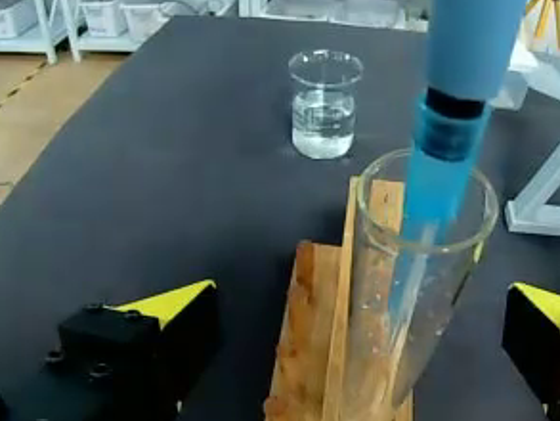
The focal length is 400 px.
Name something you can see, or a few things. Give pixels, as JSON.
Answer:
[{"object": "clear test tube", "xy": [406, 295]}, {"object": "glass beaker", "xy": [323, 102]}]

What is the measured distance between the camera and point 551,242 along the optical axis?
28.4cm

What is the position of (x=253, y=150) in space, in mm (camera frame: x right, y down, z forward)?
(-26, -57, 383)

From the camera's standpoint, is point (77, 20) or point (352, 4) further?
point (77, 20)

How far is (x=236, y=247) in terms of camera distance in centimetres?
30.8

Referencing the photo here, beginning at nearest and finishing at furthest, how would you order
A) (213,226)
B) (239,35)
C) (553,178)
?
(553,178) → (213,226) → (239,35)

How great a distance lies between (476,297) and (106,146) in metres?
0.37

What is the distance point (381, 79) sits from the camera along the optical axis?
0.47 metres

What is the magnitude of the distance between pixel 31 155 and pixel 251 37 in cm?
151.7

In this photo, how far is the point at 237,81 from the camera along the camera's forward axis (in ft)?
1.55

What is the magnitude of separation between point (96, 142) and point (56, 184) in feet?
0.22

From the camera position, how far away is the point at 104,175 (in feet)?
1.20

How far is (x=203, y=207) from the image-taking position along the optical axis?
1.102 ft

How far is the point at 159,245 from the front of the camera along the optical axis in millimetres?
311

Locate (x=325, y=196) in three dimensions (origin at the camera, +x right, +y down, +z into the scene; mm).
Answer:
(39, -12, 339)

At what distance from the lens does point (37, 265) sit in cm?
29.7

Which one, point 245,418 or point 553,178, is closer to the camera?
point 245,418

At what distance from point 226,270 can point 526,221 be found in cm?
24.3
